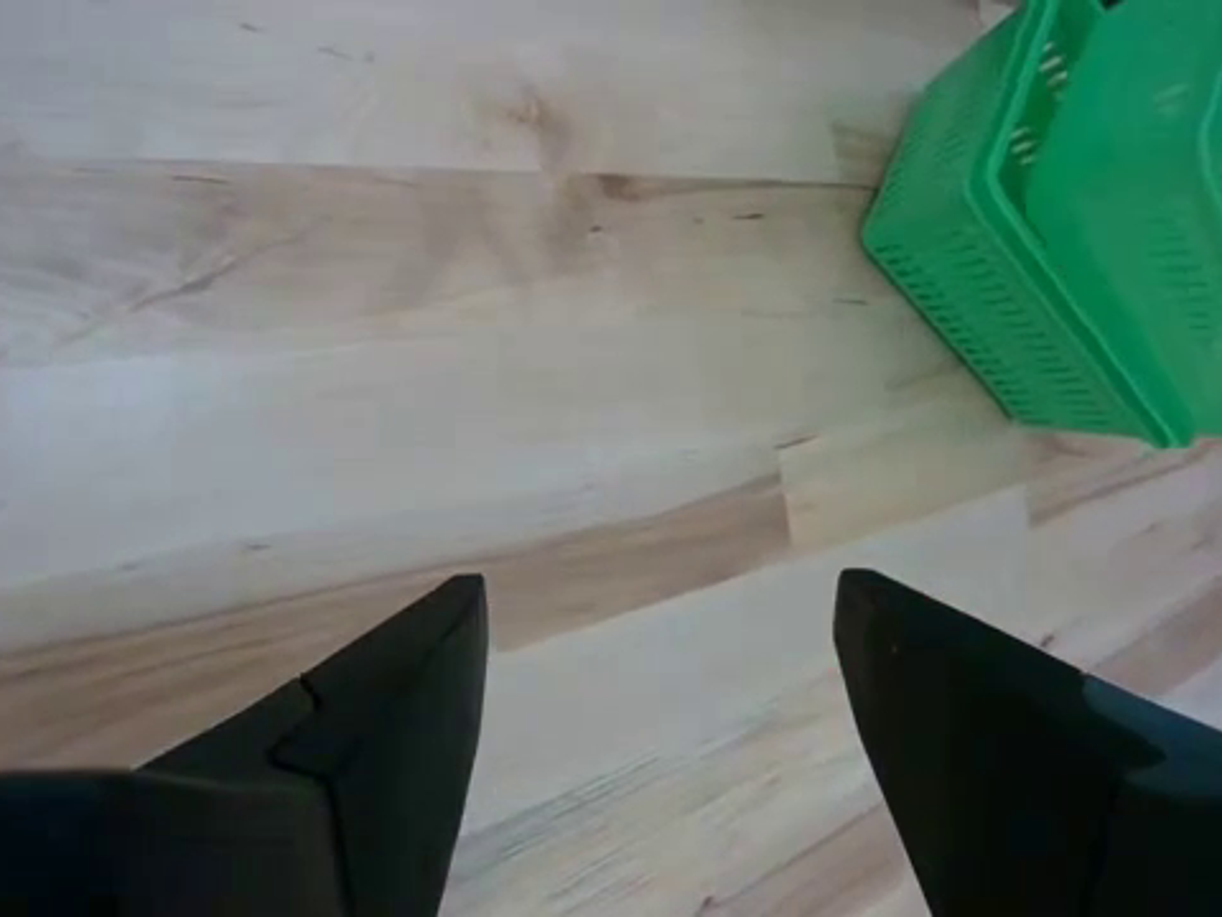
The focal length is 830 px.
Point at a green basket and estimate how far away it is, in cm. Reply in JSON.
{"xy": [948, 238], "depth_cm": 28.1}
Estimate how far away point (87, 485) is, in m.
0.175
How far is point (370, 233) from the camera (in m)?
0.212
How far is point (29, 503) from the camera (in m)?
0.169
